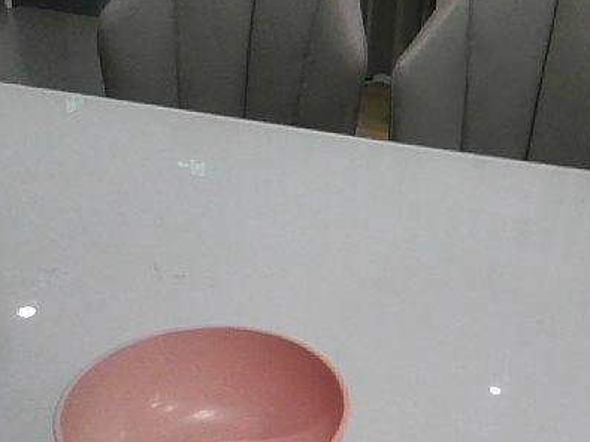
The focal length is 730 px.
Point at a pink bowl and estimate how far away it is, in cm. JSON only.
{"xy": [194, 430], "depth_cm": 40.1}
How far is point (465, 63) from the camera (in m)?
1.19
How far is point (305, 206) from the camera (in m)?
0.70
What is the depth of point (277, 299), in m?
0.56
